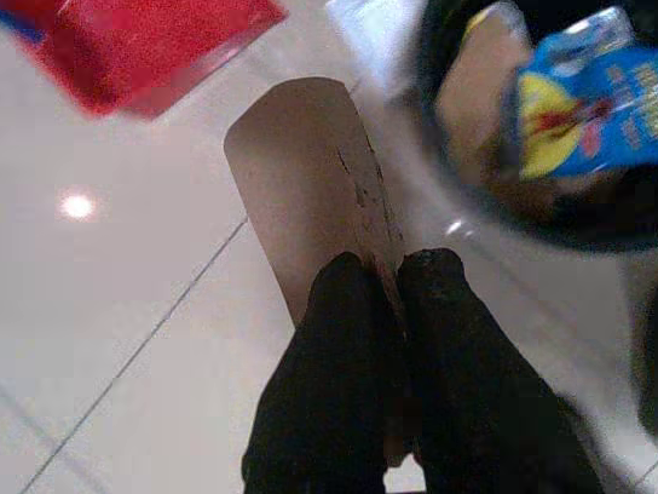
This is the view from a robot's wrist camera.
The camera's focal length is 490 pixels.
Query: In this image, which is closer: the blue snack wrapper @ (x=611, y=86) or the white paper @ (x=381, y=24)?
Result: the blue snack wrapper
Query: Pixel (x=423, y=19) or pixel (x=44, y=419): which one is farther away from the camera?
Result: pixel (x=44, y=419)
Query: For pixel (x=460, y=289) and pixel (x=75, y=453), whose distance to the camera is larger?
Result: pixel (x=75, y=453)
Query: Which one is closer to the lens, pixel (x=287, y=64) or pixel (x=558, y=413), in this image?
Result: pixel (x=558, y=413)
